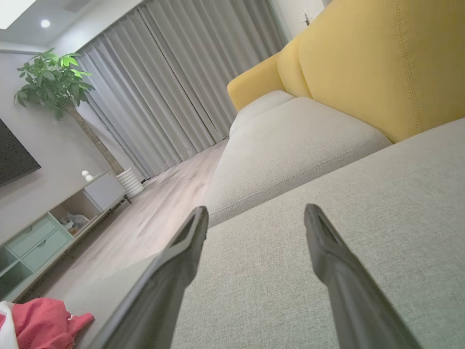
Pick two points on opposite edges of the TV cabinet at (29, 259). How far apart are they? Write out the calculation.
True size ≈ 34.0 cm
Endpoints: (10, 238), (42, 274)
Apparent size = sqrt((42 - 10)^2 + (274 - 238)^2) = 48 px
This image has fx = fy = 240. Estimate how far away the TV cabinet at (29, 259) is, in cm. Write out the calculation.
Depth = focal length * true size / apparent size = 240 * 34.0 / 48 = 170.0 cm
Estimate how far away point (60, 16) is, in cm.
274.2
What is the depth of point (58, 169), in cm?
262.2
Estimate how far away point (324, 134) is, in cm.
66.4
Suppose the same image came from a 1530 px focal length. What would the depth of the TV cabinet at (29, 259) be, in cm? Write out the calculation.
Depth = focal length * true size / apparent size = 1530 * 34.0 / 48 = 1083.8 cm
